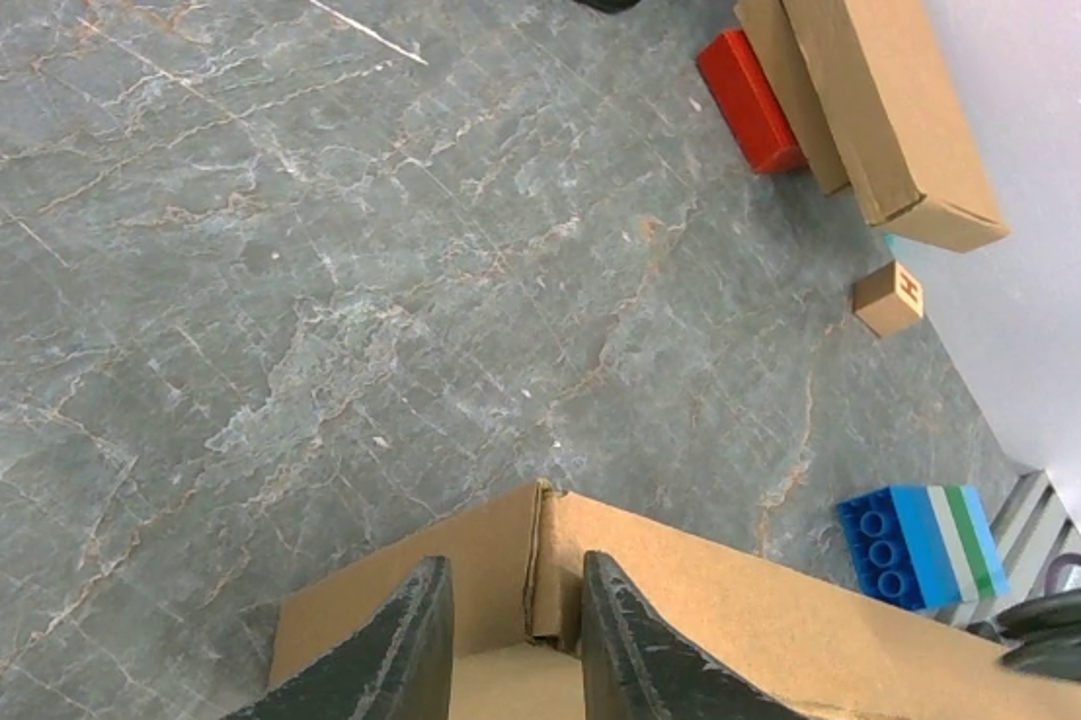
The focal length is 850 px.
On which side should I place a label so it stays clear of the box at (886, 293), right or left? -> left
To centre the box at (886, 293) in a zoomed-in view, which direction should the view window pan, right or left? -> right
